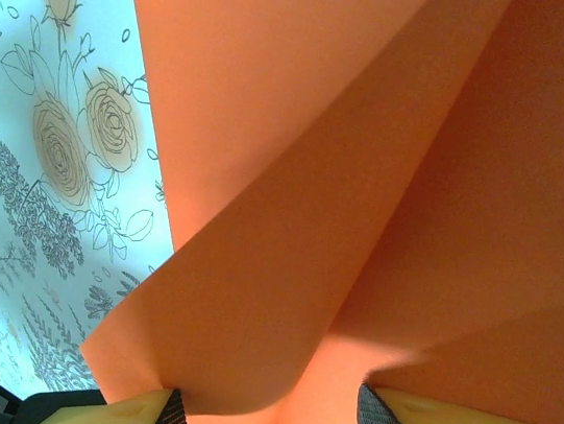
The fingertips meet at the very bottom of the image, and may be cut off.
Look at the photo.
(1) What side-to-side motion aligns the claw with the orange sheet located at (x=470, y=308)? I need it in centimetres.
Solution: Something like 3.3 centimetres right.
